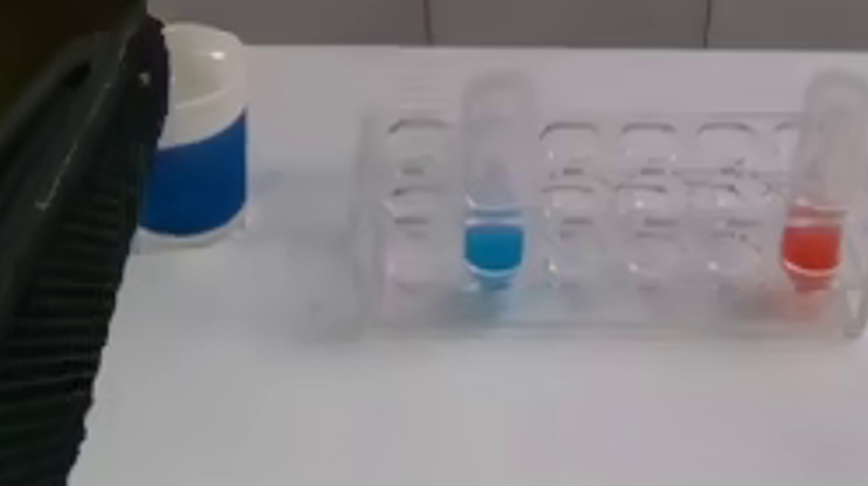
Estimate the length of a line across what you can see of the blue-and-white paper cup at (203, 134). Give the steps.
Real size ≈ 10.8 cm
Edges: (189, 243), (217, 28)
Apparent size = √((217 - 189)² + (243 - 28)²) = 217 px
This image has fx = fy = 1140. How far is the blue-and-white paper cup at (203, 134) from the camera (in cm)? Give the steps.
Distance from the camera = focal length · real size / apparent size = 1140 · 10.8 / 217 = 56.7 cm
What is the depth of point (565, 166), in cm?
52.2
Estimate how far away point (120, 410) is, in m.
0.487
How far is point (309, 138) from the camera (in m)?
0.651
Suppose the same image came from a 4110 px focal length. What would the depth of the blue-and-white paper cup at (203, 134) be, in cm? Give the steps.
Distance from the camera = focal length · real size / apparent size = 4110 · 10.8 / 217 = 204.6 cm
